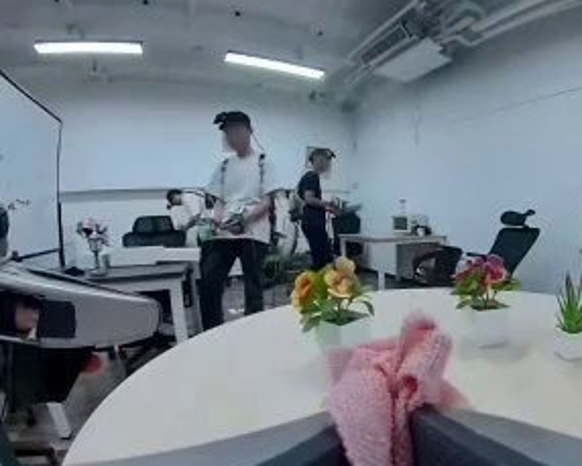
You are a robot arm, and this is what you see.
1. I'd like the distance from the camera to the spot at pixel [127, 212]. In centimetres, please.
About 446.5 cm.
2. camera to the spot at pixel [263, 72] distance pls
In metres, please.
It's about 4.734 m away.
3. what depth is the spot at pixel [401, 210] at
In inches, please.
It's 168.5 in away.
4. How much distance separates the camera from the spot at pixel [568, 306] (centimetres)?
31.4 cm.
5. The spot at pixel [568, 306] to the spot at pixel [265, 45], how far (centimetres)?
Around 481.0 cm.
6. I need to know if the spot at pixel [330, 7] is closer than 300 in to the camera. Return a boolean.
true
